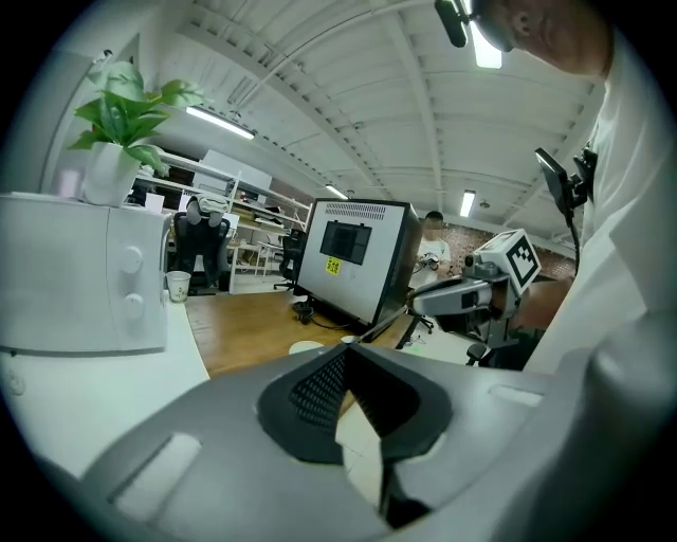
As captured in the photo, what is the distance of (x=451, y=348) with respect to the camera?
212.6 centimetres

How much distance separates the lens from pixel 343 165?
3291mm

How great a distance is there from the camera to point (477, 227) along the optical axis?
10.986 feet

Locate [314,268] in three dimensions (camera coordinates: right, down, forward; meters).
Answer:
(-0.115, -0.006, 0.665)

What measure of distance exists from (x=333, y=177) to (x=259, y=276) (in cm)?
317.1

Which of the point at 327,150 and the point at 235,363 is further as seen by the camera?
the point at 327,150

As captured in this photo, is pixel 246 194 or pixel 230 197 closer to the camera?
pixel 230 197

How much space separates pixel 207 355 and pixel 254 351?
4.37 inches

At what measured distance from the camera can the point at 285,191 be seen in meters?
4.11

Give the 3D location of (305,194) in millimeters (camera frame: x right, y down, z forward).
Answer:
(-1114, -2292, 4516)

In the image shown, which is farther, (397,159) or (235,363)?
(397,159)

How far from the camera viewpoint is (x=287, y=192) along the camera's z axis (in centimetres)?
414.8

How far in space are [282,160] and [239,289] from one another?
2969 mm

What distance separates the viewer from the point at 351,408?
0.882ft

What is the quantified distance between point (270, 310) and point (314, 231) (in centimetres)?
37.5

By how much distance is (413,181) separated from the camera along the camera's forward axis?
10.255ft

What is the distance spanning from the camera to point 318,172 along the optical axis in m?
3.85

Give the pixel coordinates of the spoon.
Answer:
(372, 330)
